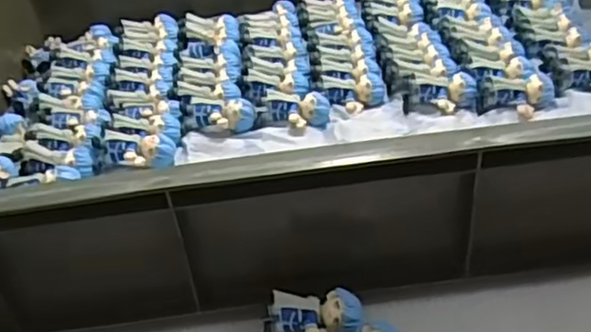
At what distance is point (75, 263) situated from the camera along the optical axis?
1.378 ft

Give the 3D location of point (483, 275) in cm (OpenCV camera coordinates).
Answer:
(13.0, 7.6, 44.4)

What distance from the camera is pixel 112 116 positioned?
21.74 inches

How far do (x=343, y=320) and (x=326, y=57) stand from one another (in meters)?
0.283

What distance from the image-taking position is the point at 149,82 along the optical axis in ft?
1.987

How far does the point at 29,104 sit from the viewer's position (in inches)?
23.44

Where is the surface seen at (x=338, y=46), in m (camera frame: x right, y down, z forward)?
(0.042, -0.114, 0.620)

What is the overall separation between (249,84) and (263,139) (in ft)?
0.222

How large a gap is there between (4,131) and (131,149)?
0.139 meters

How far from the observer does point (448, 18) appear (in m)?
0.639

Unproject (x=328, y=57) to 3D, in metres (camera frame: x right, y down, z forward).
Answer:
(0.031, -0.100, 0.605)

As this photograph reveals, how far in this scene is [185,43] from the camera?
0.656 metres

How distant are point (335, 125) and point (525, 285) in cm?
20.1

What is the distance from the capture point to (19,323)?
1.390 feet

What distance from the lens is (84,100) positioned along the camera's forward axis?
58.8 centimetres

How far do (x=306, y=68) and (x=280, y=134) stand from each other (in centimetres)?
8.4

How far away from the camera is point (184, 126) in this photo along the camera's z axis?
556 mm
